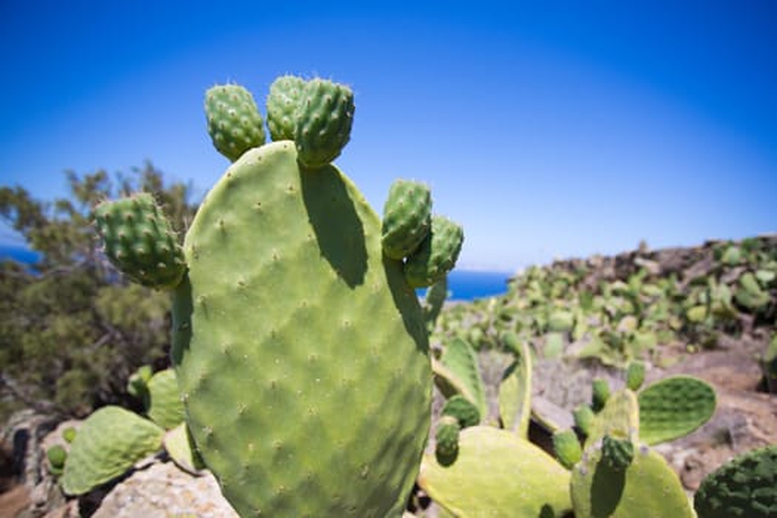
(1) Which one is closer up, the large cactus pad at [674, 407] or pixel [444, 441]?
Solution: Going with pixel [444, 441].
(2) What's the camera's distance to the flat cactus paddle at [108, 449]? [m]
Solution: About 1.403 metres from the camera.
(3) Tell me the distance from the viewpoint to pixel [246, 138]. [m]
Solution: It's 0.870 metres away.
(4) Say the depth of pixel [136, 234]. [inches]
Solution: Roughly 28.0 inches from the viewpoint.
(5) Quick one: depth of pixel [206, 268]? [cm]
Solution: Maybe 78.2 centimetres.
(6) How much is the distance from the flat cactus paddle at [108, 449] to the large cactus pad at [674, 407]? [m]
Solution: Close to 1.595 metres.
